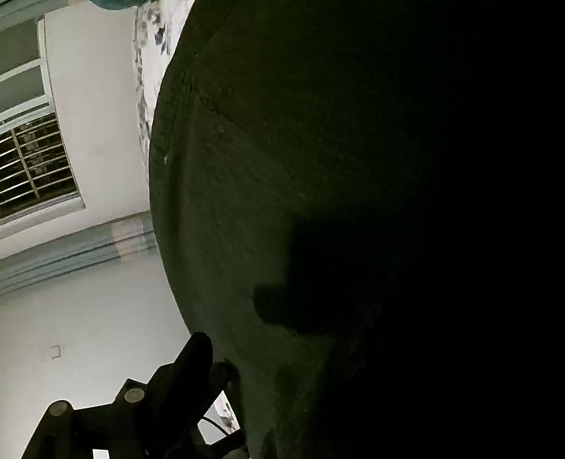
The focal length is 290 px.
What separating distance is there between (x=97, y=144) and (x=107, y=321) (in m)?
1.26

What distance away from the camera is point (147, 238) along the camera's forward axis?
185.7 cm

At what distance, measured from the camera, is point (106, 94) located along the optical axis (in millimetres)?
1150

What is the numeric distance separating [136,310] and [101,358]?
0.46m

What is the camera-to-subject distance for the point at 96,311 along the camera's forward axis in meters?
1.80

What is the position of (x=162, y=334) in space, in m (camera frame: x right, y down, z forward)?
(-0.861, 0.721, 1.825)

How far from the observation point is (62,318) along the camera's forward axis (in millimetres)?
1692

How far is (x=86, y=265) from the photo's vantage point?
73.39 inches

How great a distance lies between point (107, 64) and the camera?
3.367ft

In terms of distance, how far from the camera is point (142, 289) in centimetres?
198.8

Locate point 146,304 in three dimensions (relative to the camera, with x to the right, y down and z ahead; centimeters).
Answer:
(-102.4, 53.4, 193.2)

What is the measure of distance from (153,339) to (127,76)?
1672mm

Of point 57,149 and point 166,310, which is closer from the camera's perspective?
point 57,149

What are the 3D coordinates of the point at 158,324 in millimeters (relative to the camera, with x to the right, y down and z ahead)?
(-900, 665, 1862)

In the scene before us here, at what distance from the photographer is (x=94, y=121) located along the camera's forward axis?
4.052 ft

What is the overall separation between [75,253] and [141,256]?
538mm

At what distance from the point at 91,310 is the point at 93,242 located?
1.796 feet

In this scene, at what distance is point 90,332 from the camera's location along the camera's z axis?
1696mm

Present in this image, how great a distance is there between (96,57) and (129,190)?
92.4 centimetres
